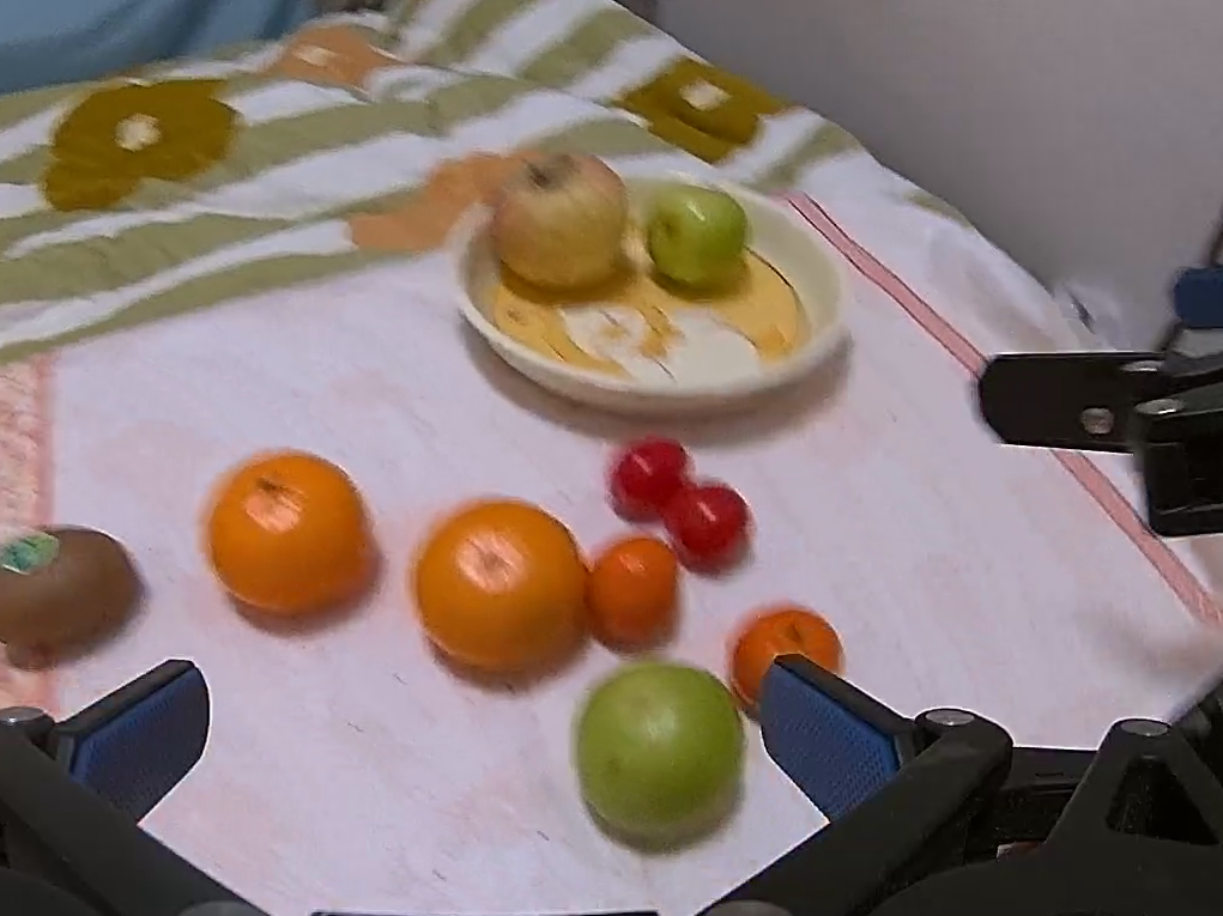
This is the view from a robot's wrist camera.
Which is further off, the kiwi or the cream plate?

the cream plate

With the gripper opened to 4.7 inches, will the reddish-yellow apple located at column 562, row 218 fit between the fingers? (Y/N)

Y

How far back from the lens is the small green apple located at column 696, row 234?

~16.8 inches

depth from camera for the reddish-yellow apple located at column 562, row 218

~16.2 inches

